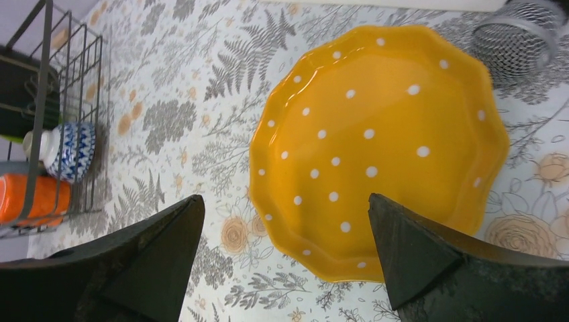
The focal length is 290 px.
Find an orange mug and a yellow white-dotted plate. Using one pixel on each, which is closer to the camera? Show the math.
Orange mug: at (13, 181), depth ≈ 46.7 cm
Yellow white-dotted plate: at (380, 124), depth ≈ 21.9 cm
Depths: 21.9 < 46.7
Closer to the camera: yellow white-dotted plate
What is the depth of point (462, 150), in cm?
18.0
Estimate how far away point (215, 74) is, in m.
0.402
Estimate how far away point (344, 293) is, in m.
0.255
